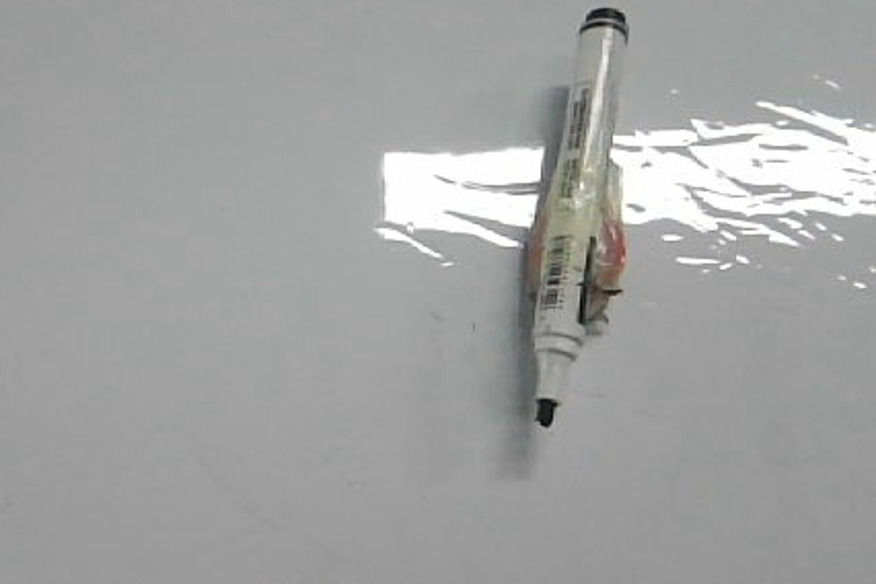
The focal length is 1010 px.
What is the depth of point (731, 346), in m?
0.31
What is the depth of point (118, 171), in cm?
33.3
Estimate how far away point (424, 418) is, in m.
0.31
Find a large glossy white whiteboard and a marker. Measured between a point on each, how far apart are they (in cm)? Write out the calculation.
Large glossy white whiteboard: at (64, 350), depth ≈ 31.5 cm
Marker: at (576, 241), depth ≈ 29.8 cm
Offset across the image ≈ 15.8 cm
Depth offset = 31.5 - 29.8 = 1.7 cm
Total distance = √(offset across the image² + depth offset²) = √(15.8² + 1.7²) = 15.9 cm
